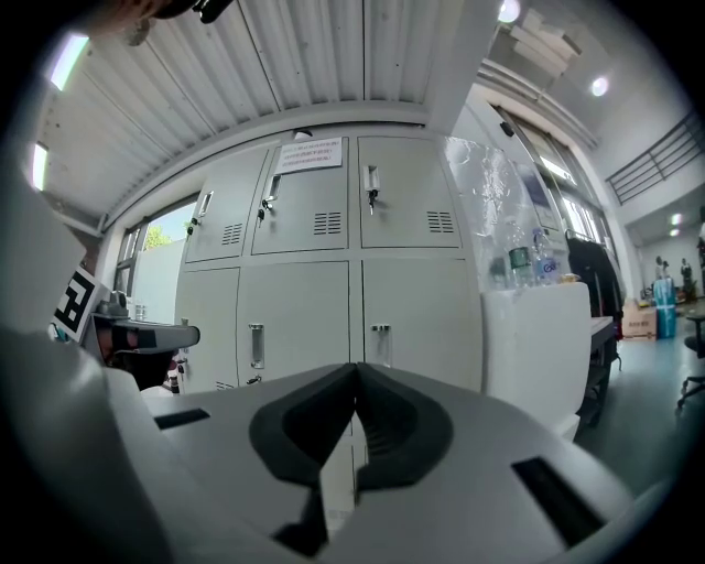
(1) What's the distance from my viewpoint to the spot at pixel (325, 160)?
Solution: 0.442 m
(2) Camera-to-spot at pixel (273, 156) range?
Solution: 0.462 m
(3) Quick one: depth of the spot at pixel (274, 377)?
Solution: 0.336 m
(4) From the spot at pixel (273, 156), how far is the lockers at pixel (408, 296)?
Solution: 0.621 m
